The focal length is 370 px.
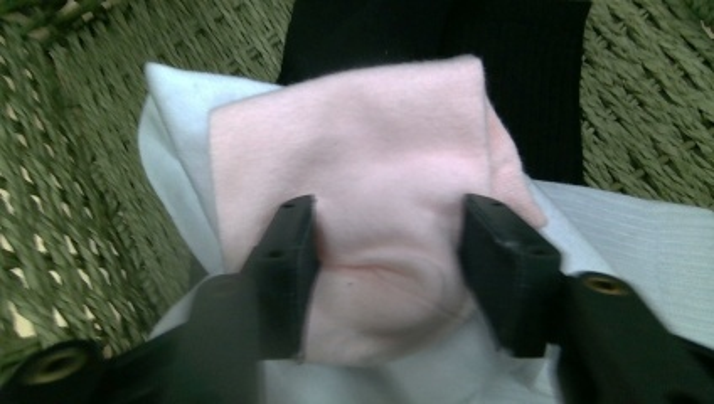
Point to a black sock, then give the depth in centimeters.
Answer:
(506,58), 14.1 centimeters

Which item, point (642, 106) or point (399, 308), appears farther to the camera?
point (642, 106)

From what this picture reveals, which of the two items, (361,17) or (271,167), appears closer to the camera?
(271,167)

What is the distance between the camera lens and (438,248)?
0.294 feet

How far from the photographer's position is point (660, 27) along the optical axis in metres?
0.147

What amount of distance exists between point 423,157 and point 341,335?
5.2cm

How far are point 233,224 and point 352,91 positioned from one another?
0.158 ft

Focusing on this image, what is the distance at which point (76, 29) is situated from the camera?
0.553ft

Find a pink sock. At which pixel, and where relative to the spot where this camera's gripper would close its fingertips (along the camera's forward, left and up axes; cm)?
[362, 159], offset (-0.6, 0.7, 2.1)

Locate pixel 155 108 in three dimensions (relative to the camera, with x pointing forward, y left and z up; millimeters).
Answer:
(137, 75, 36)

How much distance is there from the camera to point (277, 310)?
72 millimetres

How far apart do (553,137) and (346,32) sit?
87 mm

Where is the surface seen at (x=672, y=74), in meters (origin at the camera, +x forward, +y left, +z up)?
(0.142, -0.124, 0.050)

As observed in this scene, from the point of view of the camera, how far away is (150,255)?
152mm

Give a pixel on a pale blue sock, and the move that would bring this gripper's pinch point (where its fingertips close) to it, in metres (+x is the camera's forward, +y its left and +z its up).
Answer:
(172,143), offset (0.013, 0.072, 0.029)

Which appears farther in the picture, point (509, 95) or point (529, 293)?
point (509, 95)

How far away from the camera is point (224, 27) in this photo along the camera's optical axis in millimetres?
166

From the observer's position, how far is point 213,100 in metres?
0.122

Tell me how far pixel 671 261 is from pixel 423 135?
9.3cm

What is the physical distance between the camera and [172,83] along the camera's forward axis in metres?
0.122
